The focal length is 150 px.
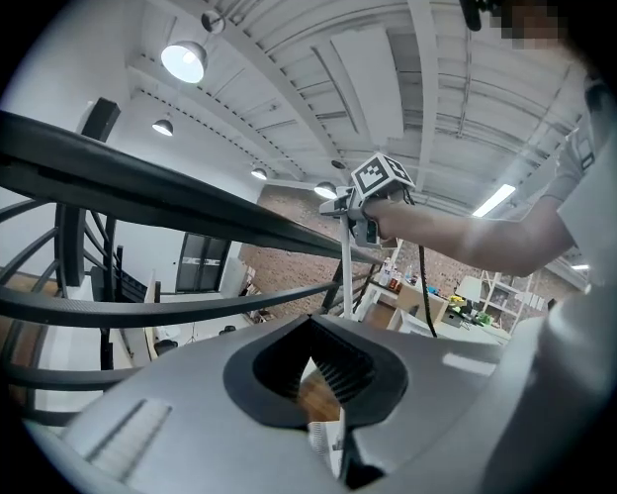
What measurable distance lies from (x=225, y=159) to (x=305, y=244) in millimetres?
5679

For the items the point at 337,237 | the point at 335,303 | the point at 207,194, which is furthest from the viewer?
the point at 337,237

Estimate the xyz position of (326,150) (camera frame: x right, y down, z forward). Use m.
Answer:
(0.377, -1.989, 2.758)

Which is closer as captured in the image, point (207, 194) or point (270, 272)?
point (207, 194)

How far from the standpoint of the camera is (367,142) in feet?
7.81

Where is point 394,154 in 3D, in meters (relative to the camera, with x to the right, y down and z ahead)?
(1.653, -1.776, 2.371)

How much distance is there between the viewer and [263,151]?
368.5 cm

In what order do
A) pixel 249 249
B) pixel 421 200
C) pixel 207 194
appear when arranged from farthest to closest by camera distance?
pixel 249 249, pixel 421 200, pixel 207 194

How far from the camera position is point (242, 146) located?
4.31 meters

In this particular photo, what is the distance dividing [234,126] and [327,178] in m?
3.17

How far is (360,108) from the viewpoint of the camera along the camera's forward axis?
1.40 meters

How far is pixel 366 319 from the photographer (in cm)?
227.7

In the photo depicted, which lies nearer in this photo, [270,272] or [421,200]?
[421,200]

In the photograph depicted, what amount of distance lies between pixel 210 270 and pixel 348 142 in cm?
661.4

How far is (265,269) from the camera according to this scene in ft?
17.79

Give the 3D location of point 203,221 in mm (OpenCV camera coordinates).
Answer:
(-164, -39, 203)

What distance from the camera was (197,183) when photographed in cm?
17.6

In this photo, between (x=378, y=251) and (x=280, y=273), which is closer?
(x=378, y=251)

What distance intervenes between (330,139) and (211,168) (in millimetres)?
3959

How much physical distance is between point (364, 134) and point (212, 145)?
466.9cm

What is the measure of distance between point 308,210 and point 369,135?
10.396 ft

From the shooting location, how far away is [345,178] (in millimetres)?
3801

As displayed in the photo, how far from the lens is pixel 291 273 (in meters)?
4.78
